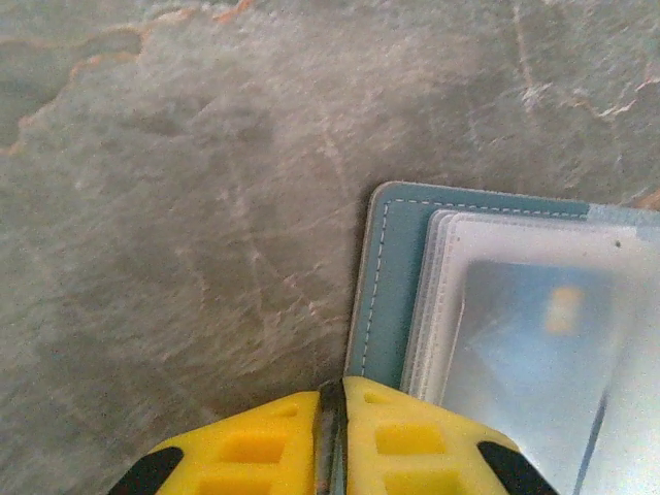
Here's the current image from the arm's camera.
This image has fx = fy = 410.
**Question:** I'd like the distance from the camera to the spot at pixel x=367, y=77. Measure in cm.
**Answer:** Roughly 8.3 cm.

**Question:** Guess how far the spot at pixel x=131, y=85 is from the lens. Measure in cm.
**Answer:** Depth: 7.0 cm.

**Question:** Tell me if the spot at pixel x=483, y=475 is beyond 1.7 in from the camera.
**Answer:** Yes.

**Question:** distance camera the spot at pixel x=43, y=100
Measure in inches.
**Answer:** I'd estimate 2.6 in.

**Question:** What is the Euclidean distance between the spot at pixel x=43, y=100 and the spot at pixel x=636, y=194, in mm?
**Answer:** Around 141 mm, point to point.

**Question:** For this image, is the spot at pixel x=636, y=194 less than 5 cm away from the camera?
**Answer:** No.

